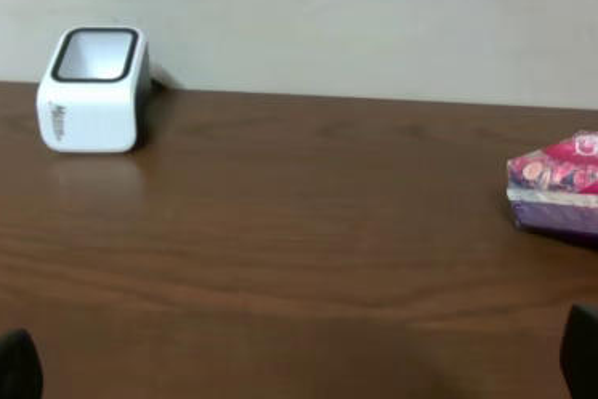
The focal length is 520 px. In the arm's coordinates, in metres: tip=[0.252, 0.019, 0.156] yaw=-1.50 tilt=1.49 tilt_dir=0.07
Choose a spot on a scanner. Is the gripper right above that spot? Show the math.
Scanner: pixel (92, 90)
Where the gripper would land: below the picture
Gap right in the picture ≈ -0.167 m
Gap up in the picture ≈ 0.355 m
Picture right, in the arm's axes = (cos(yaw), sin(yaw)) = (cos(-1.50), sin(-1.50)) = (0.071, -0.997)
Picture up, in the arm's axes = (-sin(yaw), cos(yaw)) = (0.997, 0.071)
Move = gap right × picture right + gap up × picture up = -0.167 × (0.071, -0.997) + 0.355 × (0.997, 0.071) = (0.342, 0.192) m
New position = tip + move = (0.252, 0.019) + (0.342, 0.192) = (0.594, 0.211) m
Distance to move = √(0.342² + 0.192²) = 0.392 m
Lined up (within 0.02 m)? 0.392 ≥ 0.02, so no
